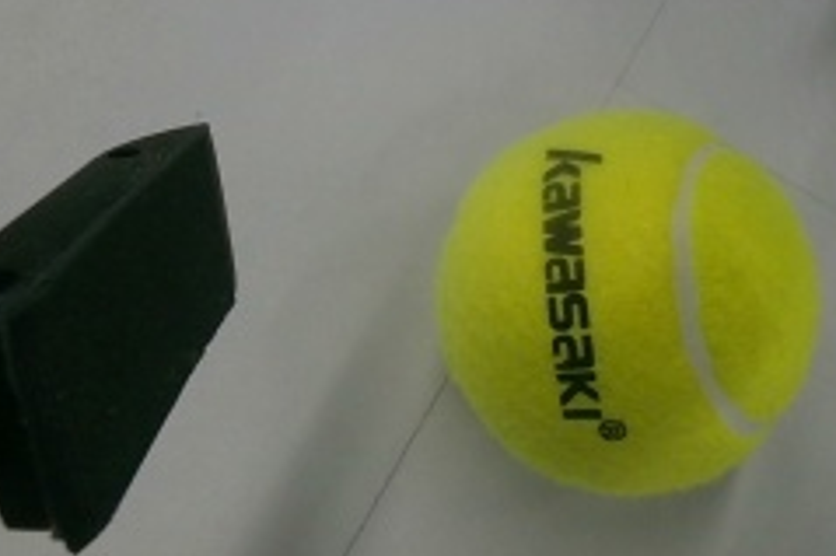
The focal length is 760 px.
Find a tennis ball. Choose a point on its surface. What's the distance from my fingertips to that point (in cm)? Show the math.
Where the fingertips would meet: at (551, 195), depth ≈ 10.8 cm
Tennis ball: at (627, 302), depth ≈ 10.5 cm
Ahead = object depth − fingertip depth = 10.5 − 10.8 = -0.3 cm
Right of the fingertips ≈ 1.0 cm
Down from the fingertips ≈ 1.5 cm
Straight-line distance = √(ahead² + right² + down²) = √((-0.3)² + 1.0² + 1.5²) = 1.8 cm
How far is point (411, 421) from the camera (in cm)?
15.3
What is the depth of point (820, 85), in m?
0.205
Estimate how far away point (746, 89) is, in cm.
20.0
